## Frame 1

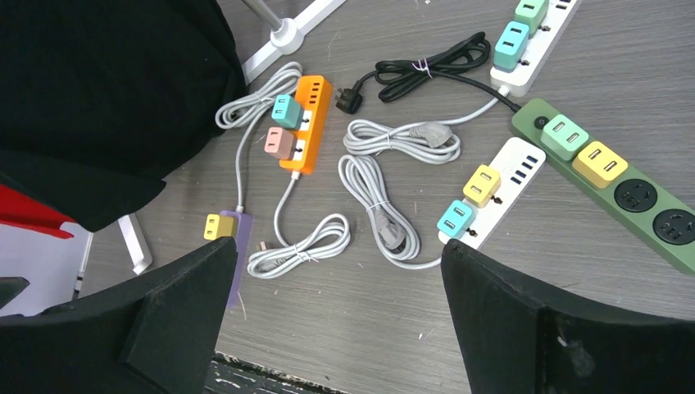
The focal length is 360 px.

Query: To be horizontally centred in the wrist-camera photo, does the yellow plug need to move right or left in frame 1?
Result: left
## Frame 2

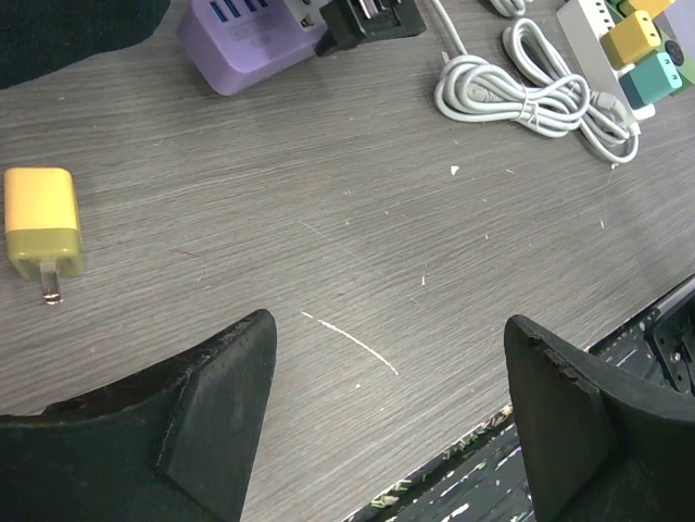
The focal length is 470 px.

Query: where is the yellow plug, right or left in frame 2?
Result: left
